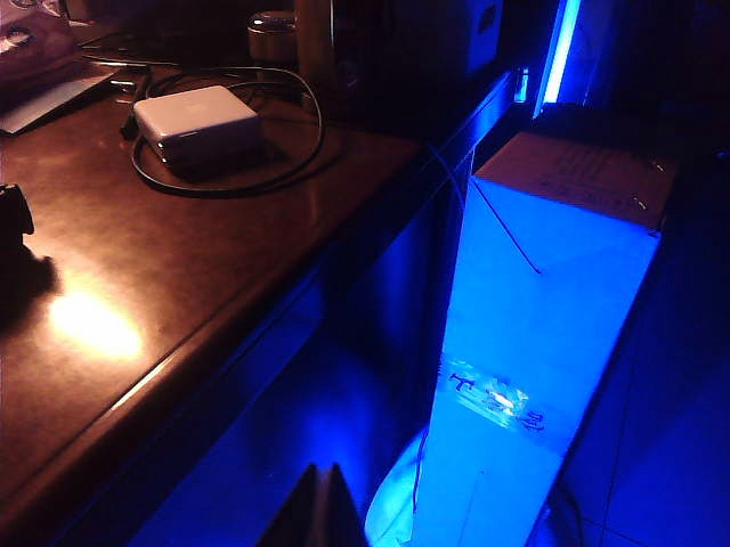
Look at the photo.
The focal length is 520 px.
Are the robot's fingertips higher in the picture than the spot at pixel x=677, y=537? yes
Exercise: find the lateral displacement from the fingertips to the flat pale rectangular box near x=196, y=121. 13.2 cm to the left
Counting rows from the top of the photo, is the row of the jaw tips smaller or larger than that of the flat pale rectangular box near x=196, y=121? larger
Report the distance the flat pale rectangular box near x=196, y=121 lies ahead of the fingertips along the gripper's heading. 33.4 cm
